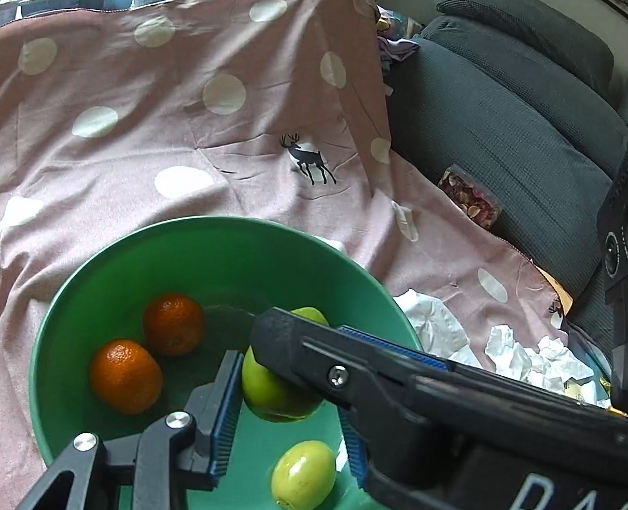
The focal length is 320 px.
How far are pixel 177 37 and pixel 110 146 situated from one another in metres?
0.225

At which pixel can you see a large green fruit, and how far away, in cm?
(277,387), 9.3 cm

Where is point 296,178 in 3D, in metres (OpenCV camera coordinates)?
(-0.022, -0.100, 0.408)

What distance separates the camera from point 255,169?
409 millimetres

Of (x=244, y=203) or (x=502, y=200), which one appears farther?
(x=502, y=200)

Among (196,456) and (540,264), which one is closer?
(196,456)

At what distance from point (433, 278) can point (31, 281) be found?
41.8 cm

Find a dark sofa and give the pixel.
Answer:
(510, 113)

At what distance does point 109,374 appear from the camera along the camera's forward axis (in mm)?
133

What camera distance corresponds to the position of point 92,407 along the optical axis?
0.129 meters

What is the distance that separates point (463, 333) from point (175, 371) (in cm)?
28.5

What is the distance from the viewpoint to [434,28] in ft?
2.284

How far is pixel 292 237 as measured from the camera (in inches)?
8.30

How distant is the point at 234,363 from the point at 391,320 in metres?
0.114

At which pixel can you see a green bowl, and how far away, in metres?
[209, 248], 0.201 metres

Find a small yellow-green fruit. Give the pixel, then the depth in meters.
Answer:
(303, 476), 0.135 meters

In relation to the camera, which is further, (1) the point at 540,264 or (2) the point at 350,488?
(1) the point at 540,264

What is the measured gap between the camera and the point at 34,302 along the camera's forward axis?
149 mm

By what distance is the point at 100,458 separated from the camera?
5.4 cm

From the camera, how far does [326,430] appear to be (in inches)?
7.36

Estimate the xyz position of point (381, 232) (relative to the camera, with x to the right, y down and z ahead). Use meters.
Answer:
(0.081, -0.027, 0.375)
